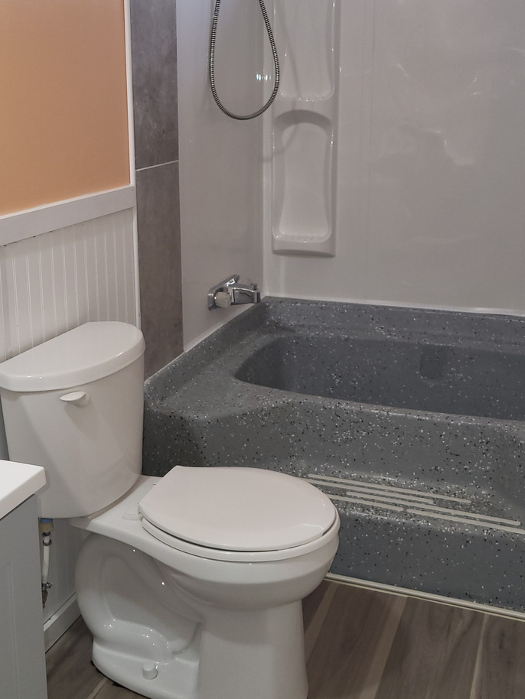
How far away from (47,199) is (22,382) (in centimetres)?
44

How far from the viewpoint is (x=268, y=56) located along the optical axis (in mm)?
3236

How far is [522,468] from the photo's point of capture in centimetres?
232

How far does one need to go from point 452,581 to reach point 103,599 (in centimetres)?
89

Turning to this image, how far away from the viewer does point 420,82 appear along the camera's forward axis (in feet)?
10.3

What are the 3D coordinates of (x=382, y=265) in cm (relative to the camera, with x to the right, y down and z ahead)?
(45, -32, 337)

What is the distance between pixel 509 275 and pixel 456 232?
0.79 ft

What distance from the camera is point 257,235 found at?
3.39 meters

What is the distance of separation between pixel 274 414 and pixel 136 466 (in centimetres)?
54

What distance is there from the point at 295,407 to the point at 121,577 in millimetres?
700

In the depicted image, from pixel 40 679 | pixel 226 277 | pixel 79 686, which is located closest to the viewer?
pixel 40 679

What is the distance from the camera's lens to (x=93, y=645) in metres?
2.14

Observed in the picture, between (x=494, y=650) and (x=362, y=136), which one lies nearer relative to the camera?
(x=494, y=650)

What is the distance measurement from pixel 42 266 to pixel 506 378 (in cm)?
175

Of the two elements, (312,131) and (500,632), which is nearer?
(500,632)

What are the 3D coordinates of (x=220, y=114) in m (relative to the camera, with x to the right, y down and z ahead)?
(-0.14, -0.79, 2.89)

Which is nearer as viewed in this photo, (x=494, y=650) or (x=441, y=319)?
(x=494, y=650)

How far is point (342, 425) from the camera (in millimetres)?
2476

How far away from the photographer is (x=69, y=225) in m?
2.02

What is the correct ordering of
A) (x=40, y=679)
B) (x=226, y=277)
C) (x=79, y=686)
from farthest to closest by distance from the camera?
(x=226, y=277) > (x=79, y=686) > (x=40, y=679)

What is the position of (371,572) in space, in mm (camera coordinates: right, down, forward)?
(286, 586, 2414)

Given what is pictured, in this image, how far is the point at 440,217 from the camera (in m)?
3.25

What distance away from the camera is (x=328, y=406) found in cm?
247
